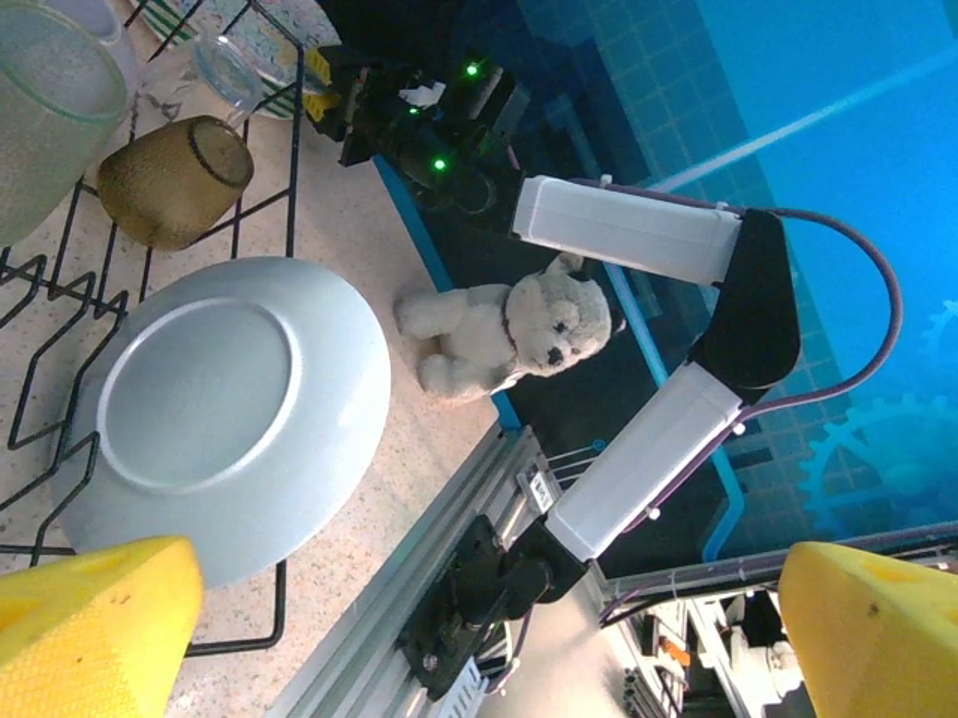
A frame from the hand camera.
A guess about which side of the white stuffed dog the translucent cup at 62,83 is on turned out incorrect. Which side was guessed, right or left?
right
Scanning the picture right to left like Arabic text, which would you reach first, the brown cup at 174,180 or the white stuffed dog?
the white stuffed dog
